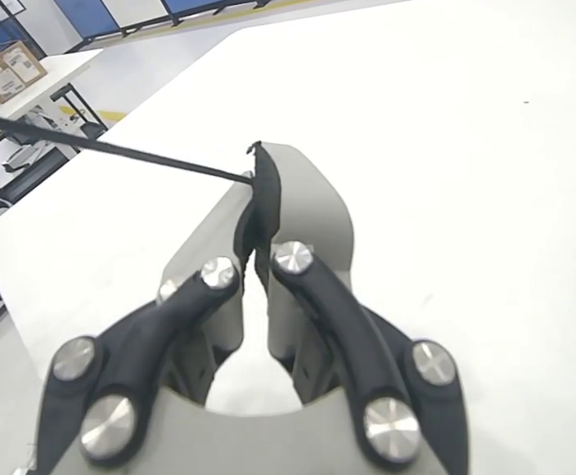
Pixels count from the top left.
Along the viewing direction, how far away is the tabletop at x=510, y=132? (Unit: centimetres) 25.6 cm
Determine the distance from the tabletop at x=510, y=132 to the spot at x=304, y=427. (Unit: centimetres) 26.9 cm
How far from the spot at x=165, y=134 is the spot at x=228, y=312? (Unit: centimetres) 43.6 cm
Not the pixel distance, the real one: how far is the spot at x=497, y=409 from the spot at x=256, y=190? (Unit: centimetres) 14.9 cm
